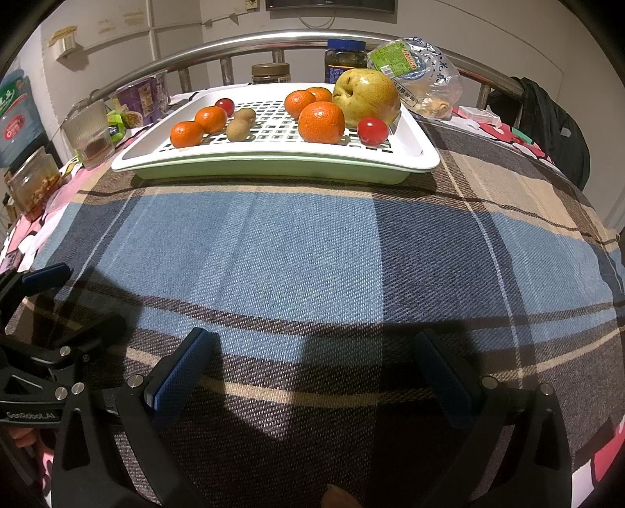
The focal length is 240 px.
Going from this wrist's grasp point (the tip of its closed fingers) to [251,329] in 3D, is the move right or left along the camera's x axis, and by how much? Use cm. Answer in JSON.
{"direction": "left", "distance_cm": 3.1}

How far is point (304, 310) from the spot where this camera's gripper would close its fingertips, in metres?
0.015

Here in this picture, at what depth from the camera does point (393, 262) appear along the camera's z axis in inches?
5.44

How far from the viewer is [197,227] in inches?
6.20

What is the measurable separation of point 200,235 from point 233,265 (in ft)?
0.129

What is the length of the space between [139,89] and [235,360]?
1.608 feet

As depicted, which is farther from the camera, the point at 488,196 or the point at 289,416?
the point at 488,196

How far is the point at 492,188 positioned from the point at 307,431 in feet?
0.888

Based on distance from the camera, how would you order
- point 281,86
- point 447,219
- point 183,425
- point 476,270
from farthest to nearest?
1. point 281,86
2. point 447,219
3. point 476,270
4. point 183,425

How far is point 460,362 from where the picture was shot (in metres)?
0.071

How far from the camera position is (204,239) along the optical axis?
5.93 inches

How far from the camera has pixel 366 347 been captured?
10.8 centimetres

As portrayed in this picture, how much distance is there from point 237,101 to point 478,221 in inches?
14.94

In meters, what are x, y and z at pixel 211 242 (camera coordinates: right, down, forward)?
(-0.065, -0.012, 0.148)

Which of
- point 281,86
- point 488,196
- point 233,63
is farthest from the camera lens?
point 233,63

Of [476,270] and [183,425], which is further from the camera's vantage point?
[476,270]

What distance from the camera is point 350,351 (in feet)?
0.350

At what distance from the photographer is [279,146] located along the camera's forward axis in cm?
15.1

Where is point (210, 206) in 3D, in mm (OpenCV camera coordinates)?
(-77, -42, 171)

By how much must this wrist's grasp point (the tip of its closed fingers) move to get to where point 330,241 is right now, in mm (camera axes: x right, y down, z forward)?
(11, -49, 19)

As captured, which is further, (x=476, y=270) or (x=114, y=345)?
(x=476, y=270)

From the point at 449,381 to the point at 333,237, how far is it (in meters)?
0.107

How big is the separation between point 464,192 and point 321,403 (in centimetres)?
21.1

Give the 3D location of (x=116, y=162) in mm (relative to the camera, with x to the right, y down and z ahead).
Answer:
(-200, -101, 171)

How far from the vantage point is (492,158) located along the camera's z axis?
246 millimetres

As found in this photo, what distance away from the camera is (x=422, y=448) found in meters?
0.075

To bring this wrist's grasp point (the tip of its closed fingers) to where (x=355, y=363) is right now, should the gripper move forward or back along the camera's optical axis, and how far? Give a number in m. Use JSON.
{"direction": "back", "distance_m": 0.026}
